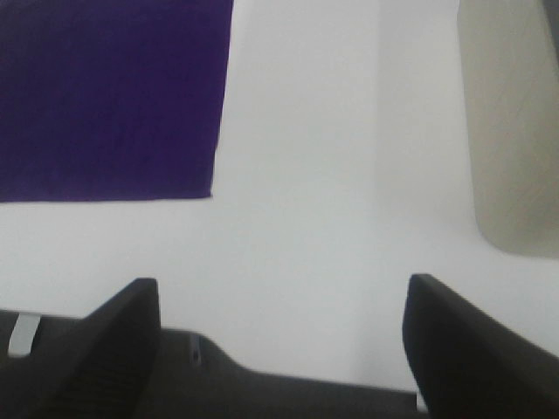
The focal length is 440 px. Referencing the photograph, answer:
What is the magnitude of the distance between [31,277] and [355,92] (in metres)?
0.36

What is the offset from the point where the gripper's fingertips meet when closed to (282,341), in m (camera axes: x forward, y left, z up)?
(0.227, -0.002, -0.086)

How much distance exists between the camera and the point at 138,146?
45.4cm

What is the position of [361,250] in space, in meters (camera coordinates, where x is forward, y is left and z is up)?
(0.381, -0.071, -0.049)

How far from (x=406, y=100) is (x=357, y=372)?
279 millimetres

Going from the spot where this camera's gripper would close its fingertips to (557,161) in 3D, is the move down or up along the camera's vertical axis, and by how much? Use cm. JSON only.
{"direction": "up", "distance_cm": 5.4}

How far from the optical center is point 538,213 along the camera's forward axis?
327mm

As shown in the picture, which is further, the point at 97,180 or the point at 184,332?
the point at 97,180

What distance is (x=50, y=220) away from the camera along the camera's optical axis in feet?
1.37

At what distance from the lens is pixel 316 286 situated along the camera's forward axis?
36.8 centimetres

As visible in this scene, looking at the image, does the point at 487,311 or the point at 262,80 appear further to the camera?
the point at 262,80

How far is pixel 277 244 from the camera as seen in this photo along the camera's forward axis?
38.9 cm

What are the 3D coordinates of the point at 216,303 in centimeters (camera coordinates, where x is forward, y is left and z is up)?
(36.6, 5.3, -9.1)

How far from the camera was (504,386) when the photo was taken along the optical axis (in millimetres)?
73

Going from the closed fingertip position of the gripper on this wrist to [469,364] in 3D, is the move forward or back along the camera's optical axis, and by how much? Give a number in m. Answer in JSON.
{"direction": "back", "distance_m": 0.034}

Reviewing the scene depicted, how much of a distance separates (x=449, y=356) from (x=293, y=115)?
0.39 m

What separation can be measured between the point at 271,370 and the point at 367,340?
78 mm

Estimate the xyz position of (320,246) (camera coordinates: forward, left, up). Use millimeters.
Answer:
(386, -36, -46)

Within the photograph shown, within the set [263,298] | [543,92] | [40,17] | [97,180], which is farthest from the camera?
[40,17]

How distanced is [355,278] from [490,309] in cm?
10.6

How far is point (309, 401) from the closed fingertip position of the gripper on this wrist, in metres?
0.24

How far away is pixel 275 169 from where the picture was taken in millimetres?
430

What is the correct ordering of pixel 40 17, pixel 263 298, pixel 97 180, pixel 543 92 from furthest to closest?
1. pixel 40 17
2. pixel 97 180
3. pixel 263 298
4. pixel 543 92

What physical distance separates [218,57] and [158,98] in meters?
0.09

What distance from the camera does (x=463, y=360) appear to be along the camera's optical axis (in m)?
0.09

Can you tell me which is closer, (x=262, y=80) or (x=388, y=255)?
(x=388, y=255)

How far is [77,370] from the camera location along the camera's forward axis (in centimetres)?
7.5
